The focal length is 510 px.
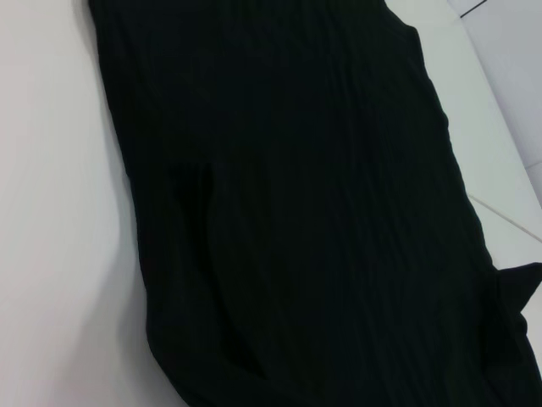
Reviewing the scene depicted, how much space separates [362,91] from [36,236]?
0.399 metres

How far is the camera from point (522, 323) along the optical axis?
0.583 meters

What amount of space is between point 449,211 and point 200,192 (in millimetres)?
370

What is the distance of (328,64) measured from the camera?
500 millimetres

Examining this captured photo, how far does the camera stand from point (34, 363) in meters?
0.190

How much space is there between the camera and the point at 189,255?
0.260 m

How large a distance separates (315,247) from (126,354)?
16.5 centimetres

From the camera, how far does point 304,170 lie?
1.265 feet

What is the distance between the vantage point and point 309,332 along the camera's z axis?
12.07 inches

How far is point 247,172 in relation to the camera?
0.332 m

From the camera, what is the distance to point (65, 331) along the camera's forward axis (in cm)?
20.4

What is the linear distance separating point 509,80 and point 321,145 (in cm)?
81.0

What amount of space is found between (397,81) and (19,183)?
510 mm

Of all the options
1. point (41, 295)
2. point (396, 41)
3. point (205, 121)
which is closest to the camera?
point (41, 295)

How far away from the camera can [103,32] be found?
0.293 metres

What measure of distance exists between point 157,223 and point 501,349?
0.392 m

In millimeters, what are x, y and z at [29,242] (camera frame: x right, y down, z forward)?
(-94, 14, 209)

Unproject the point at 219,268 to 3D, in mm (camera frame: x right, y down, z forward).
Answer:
(-24, 32, 270)

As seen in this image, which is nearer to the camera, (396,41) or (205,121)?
(205,121)

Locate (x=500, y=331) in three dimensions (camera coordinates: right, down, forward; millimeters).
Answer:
(234, 123, 516)

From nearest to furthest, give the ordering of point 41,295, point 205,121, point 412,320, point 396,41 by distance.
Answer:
point 41,295, point 205,121, point 412,320, point 396,41

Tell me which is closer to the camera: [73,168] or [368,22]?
[73,168]

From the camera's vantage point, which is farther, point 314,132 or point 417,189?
point 417,189
